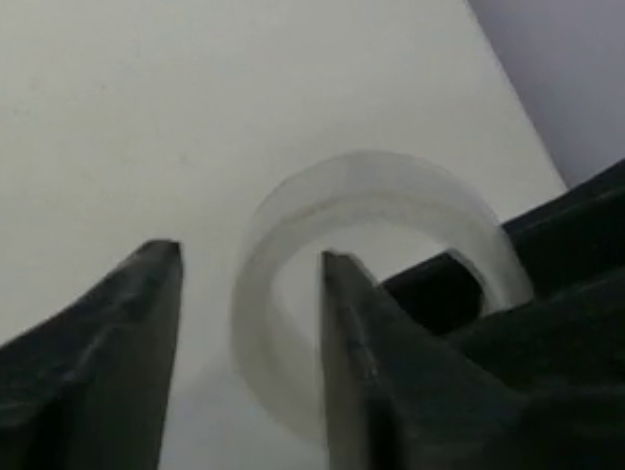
**Question:** For this image, is pixel (477, 351) less than 20 centimetres away from the camera? Reply YES or NO.
**Answer:** YES

**Question:** Please report the distance between the lens and pixel (192, 113).
**Answer:** 42.0 centimetres

**Question:** Tell me the distance from the viewpoint to pixel (1, 286).
**Answer:** 31.0 centimetres

